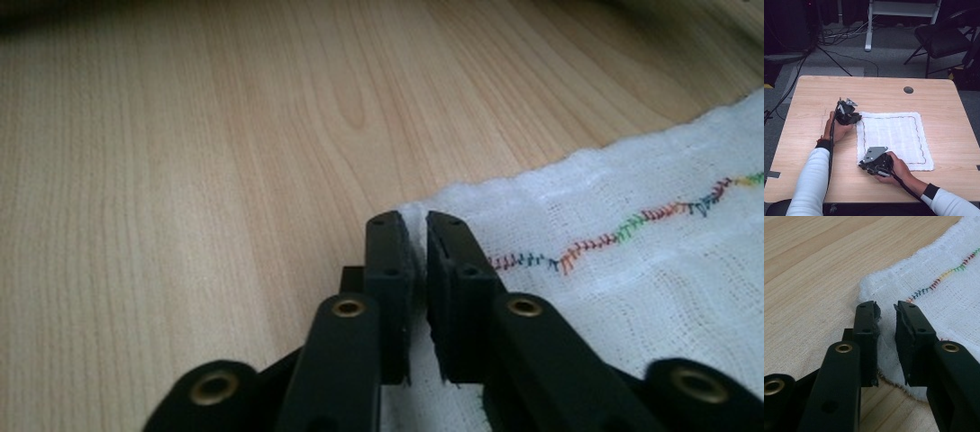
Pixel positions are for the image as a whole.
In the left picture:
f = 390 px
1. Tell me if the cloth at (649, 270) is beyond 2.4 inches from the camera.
Yes
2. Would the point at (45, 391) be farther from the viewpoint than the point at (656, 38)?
No
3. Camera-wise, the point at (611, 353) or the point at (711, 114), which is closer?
The point at (611, 353)
